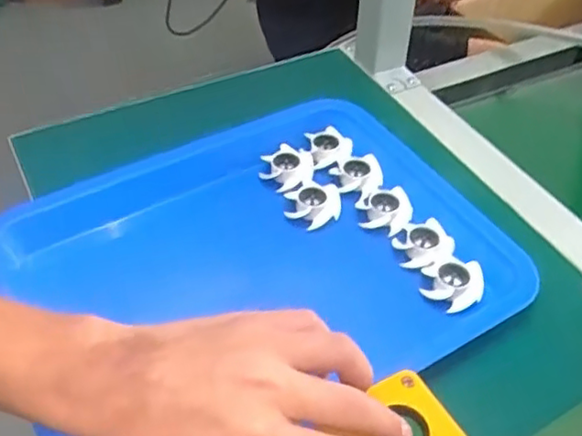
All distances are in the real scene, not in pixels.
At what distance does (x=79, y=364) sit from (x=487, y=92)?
60.1 centimetres

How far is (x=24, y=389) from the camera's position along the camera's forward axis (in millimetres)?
299

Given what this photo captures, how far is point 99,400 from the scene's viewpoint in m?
0.295

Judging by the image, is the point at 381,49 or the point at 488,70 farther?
the point at 488,70

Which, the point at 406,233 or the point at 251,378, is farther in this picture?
the point at 406,233

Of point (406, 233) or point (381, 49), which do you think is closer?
point (406, 233)

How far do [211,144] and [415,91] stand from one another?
0.234 meters

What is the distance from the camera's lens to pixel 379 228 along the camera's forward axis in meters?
0.504

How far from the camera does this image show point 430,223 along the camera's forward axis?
0.488m

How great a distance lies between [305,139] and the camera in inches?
22.45

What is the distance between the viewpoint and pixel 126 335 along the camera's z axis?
0.314 metres

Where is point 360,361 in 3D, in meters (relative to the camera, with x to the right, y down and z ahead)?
(0.033, 0.069, 0.307)

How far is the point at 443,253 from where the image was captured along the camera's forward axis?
0.479 meters

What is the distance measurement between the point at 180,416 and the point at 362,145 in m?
0.345

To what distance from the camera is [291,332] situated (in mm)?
316

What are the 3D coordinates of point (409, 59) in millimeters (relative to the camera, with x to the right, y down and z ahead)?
(131, -176, 709)

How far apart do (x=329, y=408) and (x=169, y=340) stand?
0.274ft

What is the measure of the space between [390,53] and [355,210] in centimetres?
24.2

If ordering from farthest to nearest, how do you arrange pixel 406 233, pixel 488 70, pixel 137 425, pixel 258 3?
pixel 258 3 → pixel 488 70 → pixel 406 233 → pixel 137 425

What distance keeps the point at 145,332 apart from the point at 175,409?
0.046m

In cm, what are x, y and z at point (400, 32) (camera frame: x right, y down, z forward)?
(11.3, -19.3, 66.3)

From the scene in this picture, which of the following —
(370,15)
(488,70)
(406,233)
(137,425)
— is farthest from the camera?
(488,70)

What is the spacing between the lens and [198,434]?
278mm
